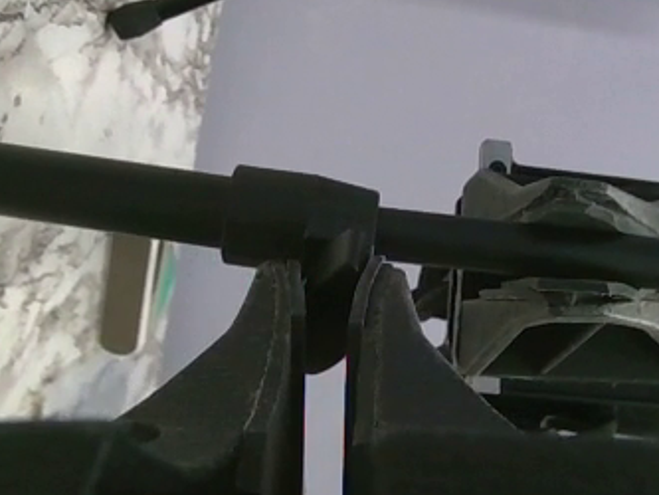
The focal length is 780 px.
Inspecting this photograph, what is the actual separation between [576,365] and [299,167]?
0.528 meters

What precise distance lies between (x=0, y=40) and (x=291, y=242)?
0.200 meters

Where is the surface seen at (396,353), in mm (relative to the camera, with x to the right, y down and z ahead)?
(8, 13, 97)

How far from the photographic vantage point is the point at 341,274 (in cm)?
15.0

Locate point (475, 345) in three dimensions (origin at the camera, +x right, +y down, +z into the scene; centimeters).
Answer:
(3.9, 2.6, 20.7)

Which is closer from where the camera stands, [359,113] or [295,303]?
[295,303]

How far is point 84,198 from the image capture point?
16.4 cm

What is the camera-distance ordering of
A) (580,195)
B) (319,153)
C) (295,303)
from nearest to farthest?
(295,303) → (580,195) → (319,153)

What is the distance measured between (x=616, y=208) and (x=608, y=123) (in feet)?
1.953

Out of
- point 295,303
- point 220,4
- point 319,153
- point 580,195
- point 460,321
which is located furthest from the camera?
point 319,153

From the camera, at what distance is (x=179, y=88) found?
59.4 centimetres

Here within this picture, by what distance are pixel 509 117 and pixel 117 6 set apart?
412 mm

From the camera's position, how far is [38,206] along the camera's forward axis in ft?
0.543

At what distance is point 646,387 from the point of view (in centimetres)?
25.4

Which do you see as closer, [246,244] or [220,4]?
[246,244]

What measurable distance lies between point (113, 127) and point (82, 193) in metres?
0.308

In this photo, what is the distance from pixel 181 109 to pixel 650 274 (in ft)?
1.645

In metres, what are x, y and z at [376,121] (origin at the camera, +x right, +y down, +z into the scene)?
(0.045, -0.118, 0.721)

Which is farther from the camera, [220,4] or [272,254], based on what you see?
[220,4]

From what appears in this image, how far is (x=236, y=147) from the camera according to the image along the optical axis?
2.384 ft

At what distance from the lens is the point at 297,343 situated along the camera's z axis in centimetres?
10.4

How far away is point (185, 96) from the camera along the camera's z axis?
2.019 ft

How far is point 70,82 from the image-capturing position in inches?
14.82
